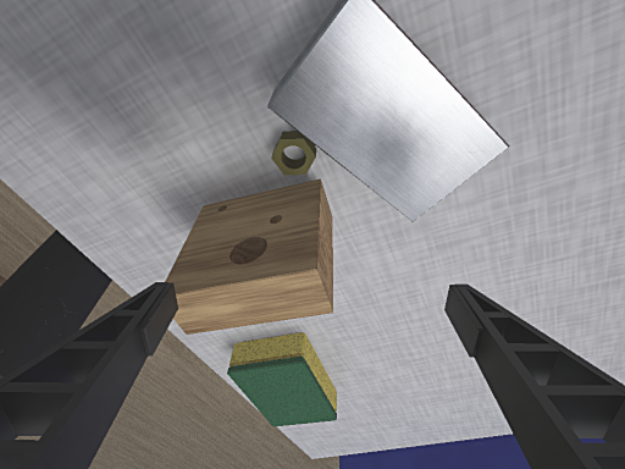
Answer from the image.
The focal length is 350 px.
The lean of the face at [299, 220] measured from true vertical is 0 degrees.
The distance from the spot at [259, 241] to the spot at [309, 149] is 50 mm.
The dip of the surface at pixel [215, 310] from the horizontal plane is 0 degrees.
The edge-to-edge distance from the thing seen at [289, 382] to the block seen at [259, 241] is 101 mm.
